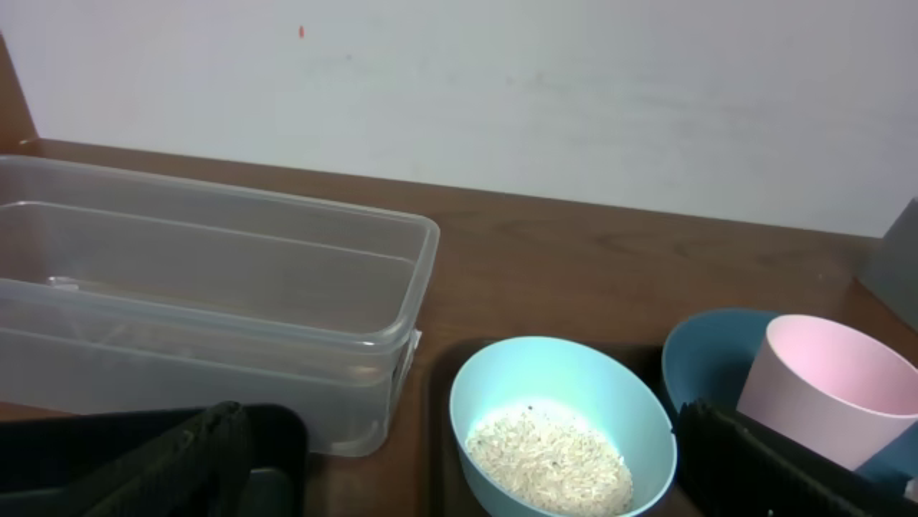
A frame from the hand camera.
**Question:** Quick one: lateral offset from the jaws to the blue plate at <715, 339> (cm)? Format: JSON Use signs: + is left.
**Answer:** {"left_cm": -19.0}

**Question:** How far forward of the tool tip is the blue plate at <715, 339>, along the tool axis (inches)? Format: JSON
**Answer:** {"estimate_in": 8.5}

